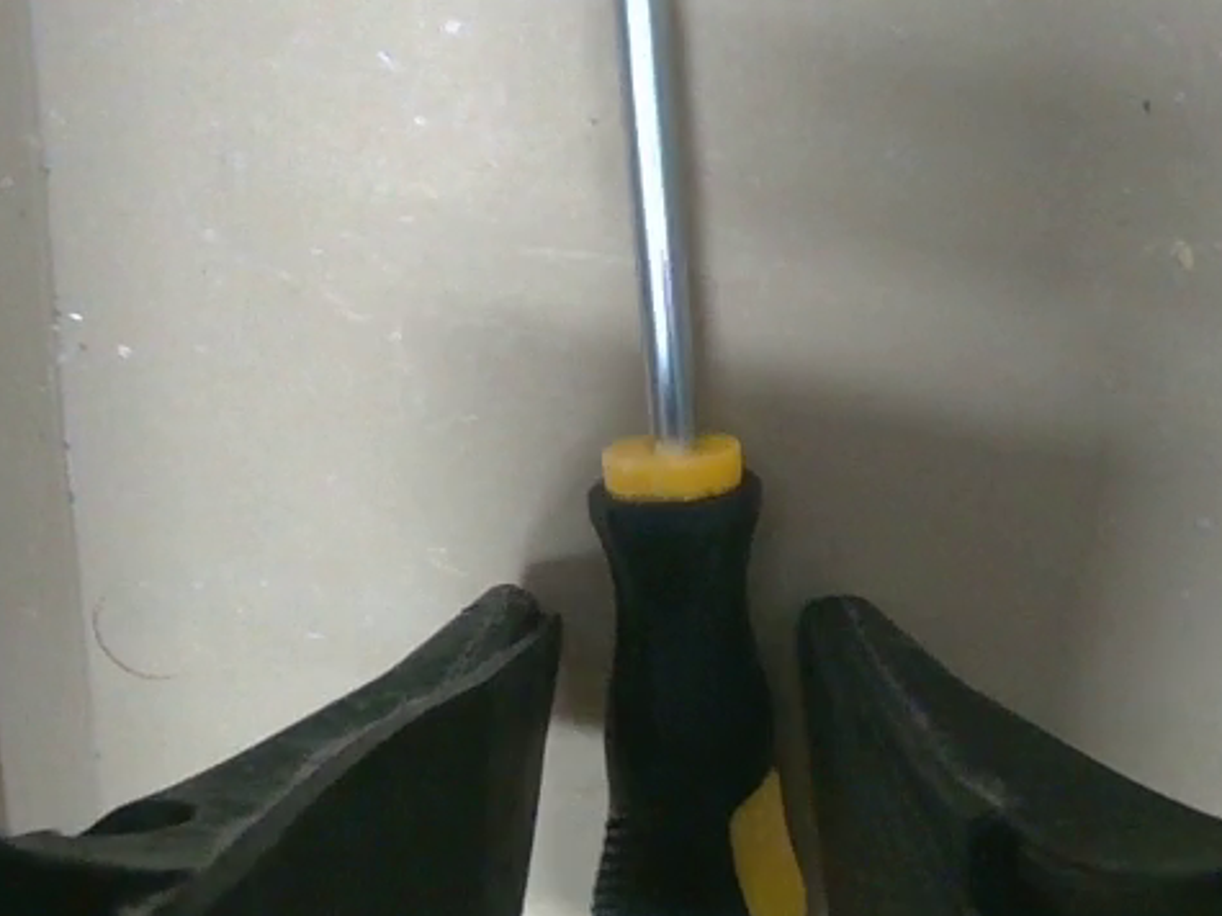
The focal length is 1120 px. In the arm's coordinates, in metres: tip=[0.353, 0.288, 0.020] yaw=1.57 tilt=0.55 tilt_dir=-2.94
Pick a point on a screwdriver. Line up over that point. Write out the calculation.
Screwdriver: at (675, 634)
Where the gripper would land: (673, 611)
Error right in the picture: about 0.002 m
Error up in the picture: about 0.004 m
Picture right, in the arm's axes = (cos(yaw), sin(yaw)) = (cos(1.57), sin(1.57)) = (0.001, 1.000)
Picture up, in the arm's axes = (-sin(yaw), cos(yaw)) = (-1.000, 0.001)
Move = error right * picture right + error up * picture up = 0.002 * (0.001, 1.000) + 0.004 * (-1.000, 0.001) = (-0.004, 0.002) m
Goal = tip + move = (0.353, 0.288) + (-0.004, 0.002) = (0.349, 0.290) m
Distance to move = sqrt((-0.004)^2 + 0.002^2) = 0.004 m
Lined up before the move (within 0.02 m)? 0.004 < 0.02, so yes
